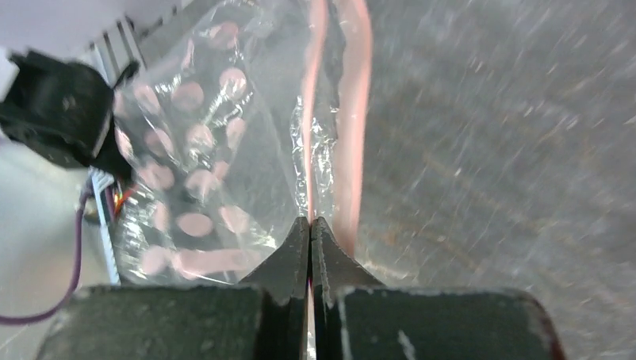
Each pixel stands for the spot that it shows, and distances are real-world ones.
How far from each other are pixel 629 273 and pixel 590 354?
0.057 metres

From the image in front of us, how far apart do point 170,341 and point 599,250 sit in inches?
11.07

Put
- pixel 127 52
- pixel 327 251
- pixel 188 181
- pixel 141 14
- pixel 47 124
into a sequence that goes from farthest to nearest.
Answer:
pixel 141 14 > pixel 127 52 > pixel 188 181 > pixel 47 124 > pixel 327 251

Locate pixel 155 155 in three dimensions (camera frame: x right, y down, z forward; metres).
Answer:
(-0.185, -0.028, 0.388)

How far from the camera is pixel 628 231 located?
0.737 ft

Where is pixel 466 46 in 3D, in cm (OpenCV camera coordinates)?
(13.8, -12.4, 31.9)

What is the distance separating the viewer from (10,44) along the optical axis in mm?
523

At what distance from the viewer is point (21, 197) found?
0.481 m

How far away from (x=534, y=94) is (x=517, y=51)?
0.046m

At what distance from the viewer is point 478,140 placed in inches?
11.10

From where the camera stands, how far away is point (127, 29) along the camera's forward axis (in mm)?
552

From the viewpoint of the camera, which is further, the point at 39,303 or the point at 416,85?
the point at 39,303

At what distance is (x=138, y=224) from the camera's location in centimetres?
37.1

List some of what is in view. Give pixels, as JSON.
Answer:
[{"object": "zipper", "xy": [308, 128]}]

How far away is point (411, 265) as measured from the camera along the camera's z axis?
0.867ft

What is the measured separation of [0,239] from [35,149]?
0.871 feet

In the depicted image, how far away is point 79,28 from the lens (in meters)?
0.553

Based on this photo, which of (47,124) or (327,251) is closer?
(327,251)
